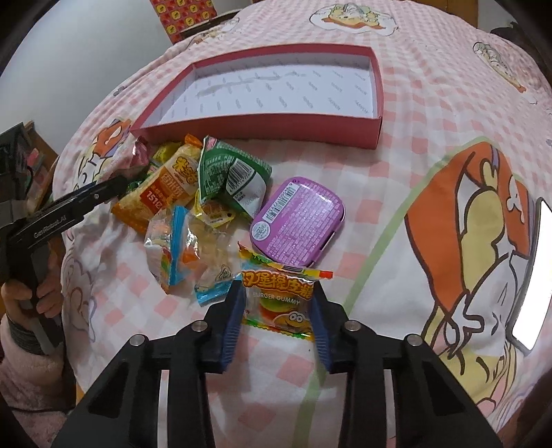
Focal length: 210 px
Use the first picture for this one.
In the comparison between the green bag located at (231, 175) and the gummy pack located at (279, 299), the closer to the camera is the gummy pack.
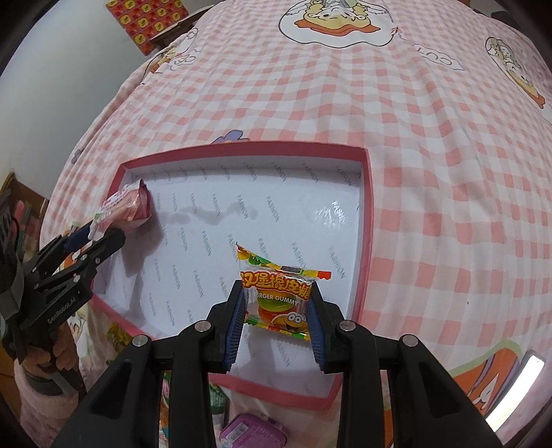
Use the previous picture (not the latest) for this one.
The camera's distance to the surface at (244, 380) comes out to 9.7 cm.
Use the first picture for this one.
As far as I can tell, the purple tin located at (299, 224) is 12.9 cm from the camera.
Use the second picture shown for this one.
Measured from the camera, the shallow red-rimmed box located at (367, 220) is 12.1 cm away.
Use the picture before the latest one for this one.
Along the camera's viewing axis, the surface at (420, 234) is 11.6 cm out.
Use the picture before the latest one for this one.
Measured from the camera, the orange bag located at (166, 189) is 15.3 cm away.
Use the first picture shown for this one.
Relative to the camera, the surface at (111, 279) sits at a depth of 15.1 cm.
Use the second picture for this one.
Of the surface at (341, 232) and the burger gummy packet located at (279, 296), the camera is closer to the burger gummy packet located at (279, 296).
